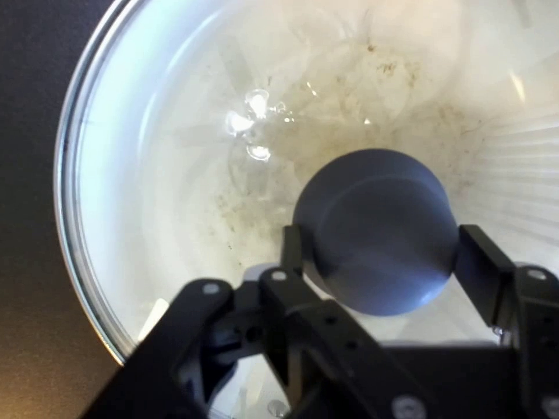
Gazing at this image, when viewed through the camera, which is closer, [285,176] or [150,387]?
[150,387]

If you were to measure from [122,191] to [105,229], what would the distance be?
0.109 ft

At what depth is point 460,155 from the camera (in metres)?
0.258

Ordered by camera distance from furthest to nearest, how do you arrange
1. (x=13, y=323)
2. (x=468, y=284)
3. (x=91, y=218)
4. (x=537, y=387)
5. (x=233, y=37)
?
(x=13, y=323)
(x=233, y=37)
(x=91, y=218)
(x=468, y=284)
(x=537, y=387)

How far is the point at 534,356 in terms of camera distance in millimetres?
82

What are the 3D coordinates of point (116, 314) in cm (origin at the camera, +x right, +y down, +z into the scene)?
(-8.1, 5.2, 21.7)

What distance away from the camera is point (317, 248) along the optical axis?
0.507ft

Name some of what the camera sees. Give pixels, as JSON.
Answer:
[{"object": "glass lid", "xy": [337, 128]}]

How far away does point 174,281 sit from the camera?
276 mm

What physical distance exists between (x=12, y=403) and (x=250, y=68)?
0.274m

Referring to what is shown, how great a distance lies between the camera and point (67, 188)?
0.191 m

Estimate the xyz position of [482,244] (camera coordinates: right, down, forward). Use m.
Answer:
(0.070, 0.012, 0.143)

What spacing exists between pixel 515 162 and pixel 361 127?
0.323 ft

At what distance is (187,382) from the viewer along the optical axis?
8.9 centimetres

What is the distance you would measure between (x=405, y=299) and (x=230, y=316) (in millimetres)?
72

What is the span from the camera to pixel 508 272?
12.6cm

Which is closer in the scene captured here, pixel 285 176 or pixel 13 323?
pixel 285 176

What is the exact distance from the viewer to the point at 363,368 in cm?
7.9
